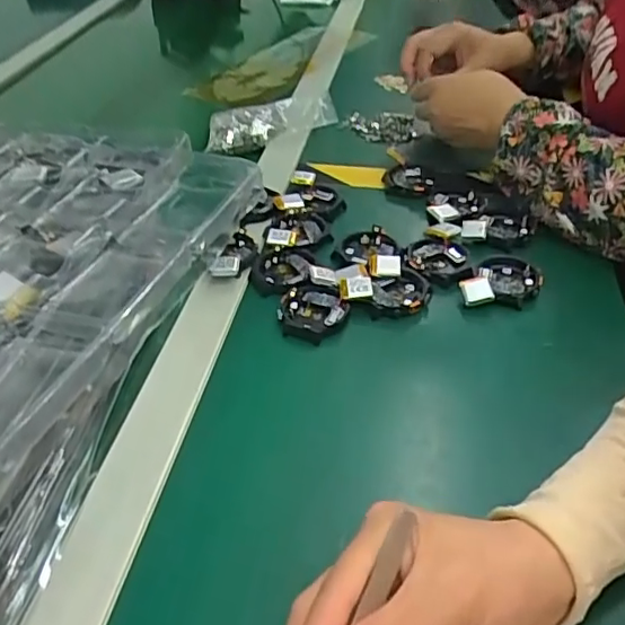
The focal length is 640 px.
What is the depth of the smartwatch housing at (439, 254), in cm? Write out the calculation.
Edges: (404, 256), (467, 256)
Physical span: about 5.0 cm
Apparent span = 467 - 404 = 63 px
Depth = focal length * physical span / apparent span = 640 * 5.0 / 63 = 50.8 cm
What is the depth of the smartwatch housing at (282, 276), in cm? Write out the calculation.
Edges: (250, 273), (309, 273)
Physical span: about 4.6 cm
Apparent span = 309 - 250 = 59 px
Depth = focal length * physical span / apparent span = 640 * 4.6 / 59 = 49.9 cm
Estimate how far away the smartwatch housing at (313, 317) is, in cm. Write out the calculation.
Edges: (276, 313), (349, 313)
Physical span: about 5.3 cm
Apparent span = 349 - 276 = 73 px
Depth = focal length * physical span / apparent span = 640 * 5.3 / 73 = 46.5 cm
